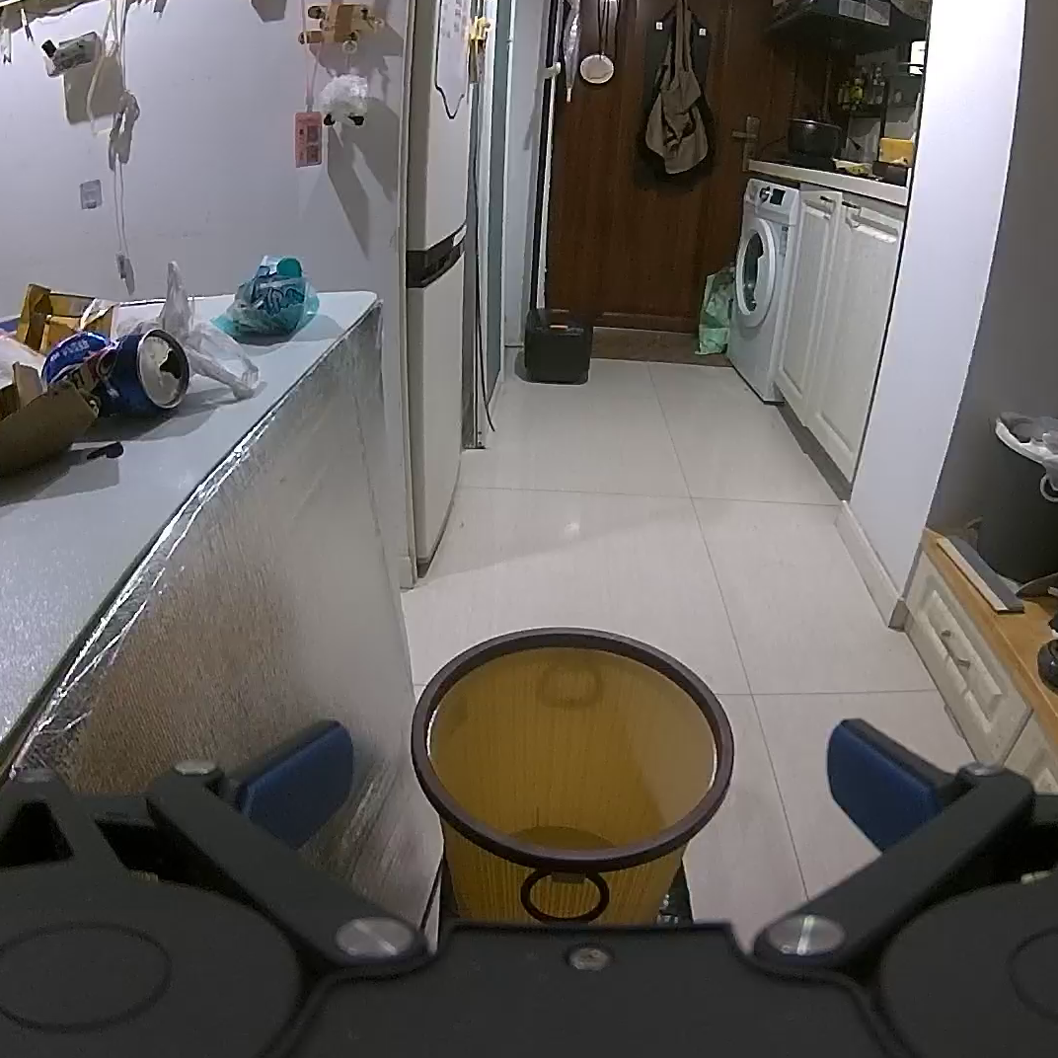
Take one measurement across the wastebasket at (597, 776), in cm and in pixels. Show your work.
True size ≈ 23.2 cm
Edge pixels: (417, 773), (731, 779)
Size in pixels = √((731 - 417)² + (779 - 773)²) = 314 px
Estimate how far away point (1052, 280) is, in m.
1.146
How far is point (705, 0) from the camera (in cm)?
262.9
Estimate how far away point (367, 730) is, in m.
0.656
